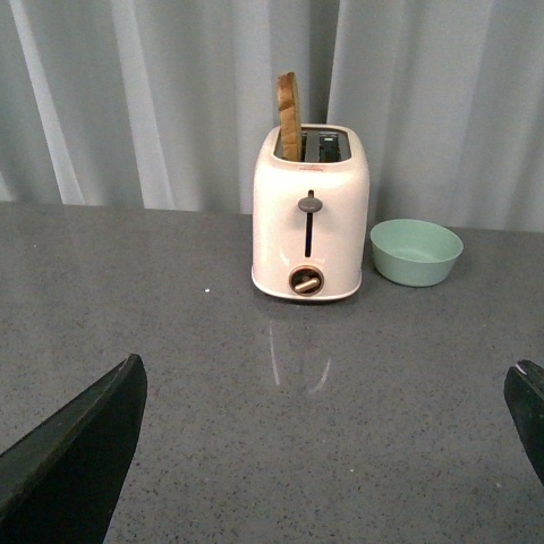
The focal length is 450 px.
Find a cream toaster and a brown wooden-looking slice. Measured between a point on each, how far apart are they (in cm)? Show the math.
Cream toaster: at (311, 201), depth: about 45.1 cm
Brown wooden-looking slice: at (288, 107), depth: about 50.3 cm
Offset across the image: about 11.6 cm
Depth offset = 50.3 - 45.1 = 5.2 cm
Straight-line distance = sqrt(offset across the image^2 + depth offset^2) = sqrt(11.6^2 + 5.2^2) = 12.7 cm
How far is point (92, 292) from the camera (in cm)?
56.9
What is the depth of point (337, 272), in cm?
50.9
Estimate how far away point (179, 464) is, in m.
0.360
